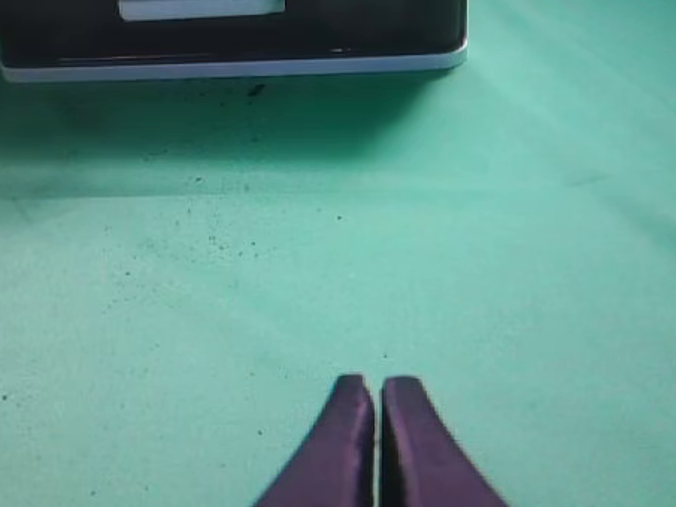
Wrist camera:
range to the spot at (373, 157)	41.0 cm
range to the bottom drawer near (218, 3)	44.4 cm
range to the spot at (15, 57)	52.4 cm
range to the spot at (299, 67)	48.9 cm
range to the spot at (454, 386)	28.4 cm
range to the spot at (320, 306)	32.6 cm
